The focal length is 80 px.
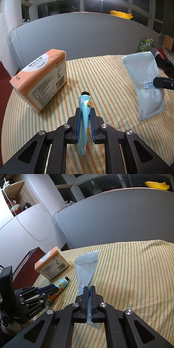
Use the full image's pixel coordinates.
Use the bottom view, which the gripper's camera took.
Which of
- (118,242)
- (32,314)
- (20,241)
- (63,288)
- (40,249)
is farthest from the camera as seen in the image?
(20,241)

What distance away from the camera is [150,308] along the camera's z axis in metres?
0.102

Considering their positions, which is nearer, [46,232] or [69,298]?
[69,298]

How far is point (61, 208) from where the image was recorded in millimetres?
734

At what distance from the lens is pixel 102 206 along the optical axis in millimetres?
464

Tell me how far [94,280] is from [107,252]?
106 millimetres

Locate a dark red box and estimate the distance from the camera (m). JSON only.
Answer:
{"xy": [27, 267], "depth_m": 0.320}

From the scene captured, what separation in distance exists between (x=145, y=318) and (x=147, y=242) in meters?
0.225

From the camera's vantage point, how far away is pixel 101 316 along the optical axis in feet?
0.207

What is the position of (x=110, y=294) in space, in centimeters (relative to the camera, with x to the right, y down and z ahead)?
(5.1, 7.2, 16.6)

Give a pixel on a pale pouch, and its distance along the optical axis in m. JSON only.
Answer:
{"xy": [87, 265], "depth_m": 0.143}

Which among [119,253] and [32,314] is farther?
[119,253]

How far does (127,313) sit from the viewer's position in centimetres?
5.8

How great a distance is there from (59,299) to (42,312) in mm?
81

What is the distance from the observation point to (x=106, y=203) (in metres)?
0.440

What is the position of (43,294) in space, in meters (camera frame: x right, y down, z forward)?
(-0.106, 0.079, 0.169)

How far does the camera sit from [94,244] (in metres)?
0.743

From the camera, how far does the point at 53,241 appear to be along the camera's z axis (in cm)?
69.5

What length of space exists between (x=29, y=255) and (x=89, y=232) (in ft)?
1.652
